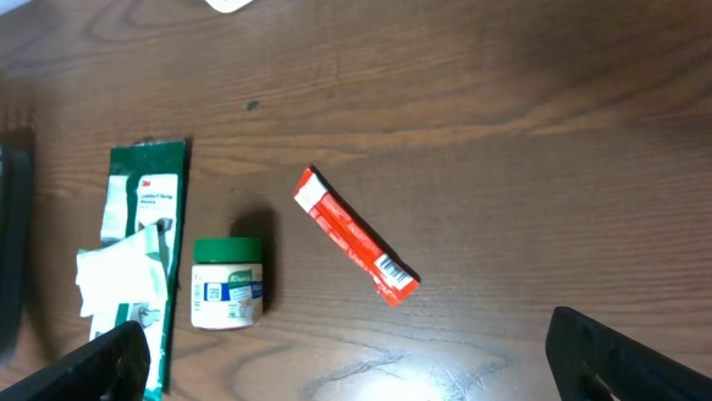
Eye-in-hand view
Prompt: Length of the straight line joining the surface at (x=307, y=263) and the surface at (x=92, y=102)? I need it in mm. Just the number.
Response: 419

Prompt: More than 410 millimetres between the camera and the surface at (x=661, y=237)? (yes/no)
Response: No

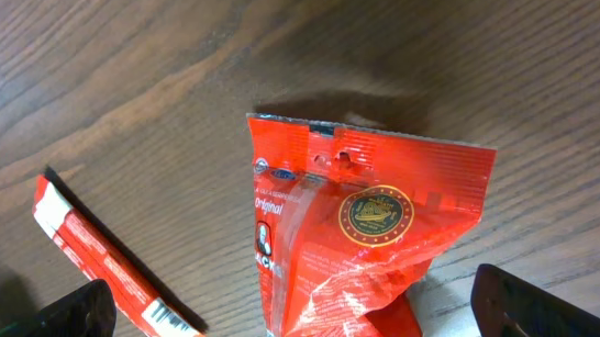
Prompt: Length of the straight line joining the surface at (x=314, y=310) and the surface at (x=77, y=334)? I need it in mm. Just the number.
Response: 84

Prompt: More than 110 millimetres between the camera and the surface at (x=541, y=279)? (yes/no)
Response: Yes

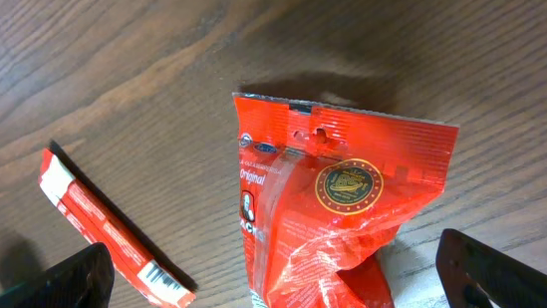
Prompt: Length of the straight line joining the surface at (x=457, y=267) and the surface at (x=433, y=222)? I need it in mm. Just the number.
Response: 106

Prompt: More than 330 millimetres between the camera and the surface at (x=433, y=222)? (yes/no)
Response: No

